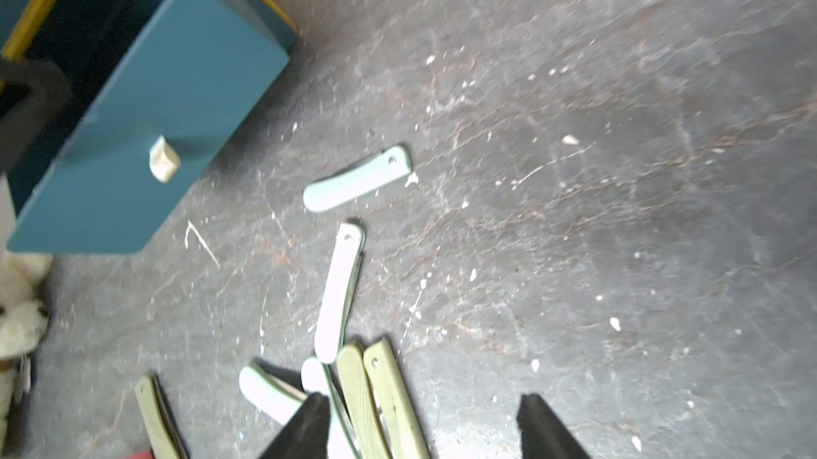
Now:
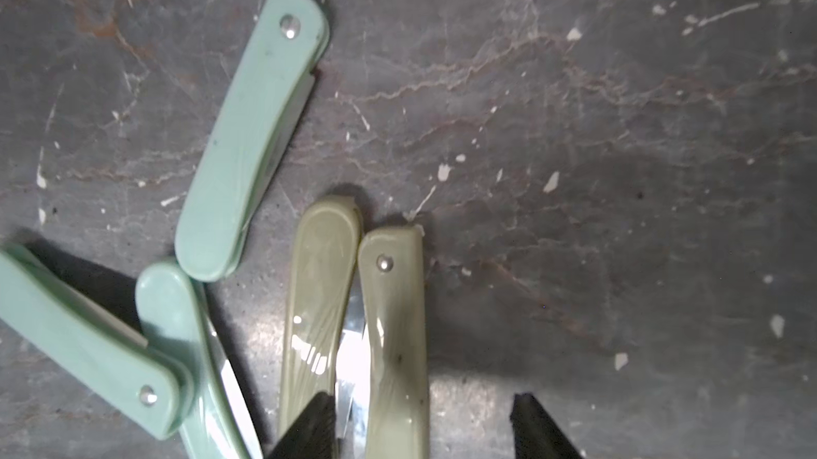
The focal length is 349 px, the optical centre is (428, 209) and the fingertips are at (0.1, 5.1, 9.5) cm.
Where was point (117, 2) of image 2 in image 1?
[286, 246]
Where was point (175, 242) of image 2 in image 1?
[314, 348]
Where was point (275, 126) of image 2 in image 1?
[348, 282]
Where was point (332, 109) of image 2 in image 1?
[371, 267]
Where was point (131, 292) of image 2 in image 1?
[299, 378]
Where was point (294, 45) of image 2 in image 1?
[351, 245]
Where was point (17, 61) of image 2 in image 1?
[252, 281]
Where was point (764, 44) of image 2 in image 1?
[551, 182]
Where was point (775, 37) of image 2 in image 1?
[555, 178]
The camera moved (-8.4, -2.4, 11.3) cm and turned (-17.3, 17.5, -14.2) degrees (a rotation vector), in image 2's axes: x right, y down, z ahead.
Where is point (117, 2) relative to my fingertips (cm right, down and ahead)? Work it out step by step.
In image 1: (286, 246)
Lens distortion: small, but non-square pixels can throw off triangulation
Estimated depth: about 12.5 cm
Right of the camera: about -11.1 cm
Down from the camera: about -6.9 cm
From the fingertips = (right, down, depth) - fingertips = (-11.1, -6.9, 12.5) - (0.1, 5.1, 9.5) = (-11.2, -12.0, 3.0) cm
Would the fingertips close on that exact spot? no
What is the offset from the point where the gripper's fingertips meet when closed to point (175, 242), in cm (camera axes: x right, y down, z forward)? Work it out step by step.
In image 1: (314, 348)
Lens distortion: small, but non-square pixels can throw off triangulation
Estimated depth: about 11.9 cm
Right of the camera = (x - centre x) * depth / focal length = (175 - 428) * 11.9 / 349 = -8.6 cm
Down from the camera = (y - centre y) * depth / focal length = (242 - 209) * 11.9 / 349 = 1.1 cm
From the fingertips = (right, down, depth) - fingertips = (-8.6, 1.1, 11.9) - (0.1, 5.1, 9.5) = (-8.7, -4.0, 2.4) cm
Would the fingertips close on that exact spot? no
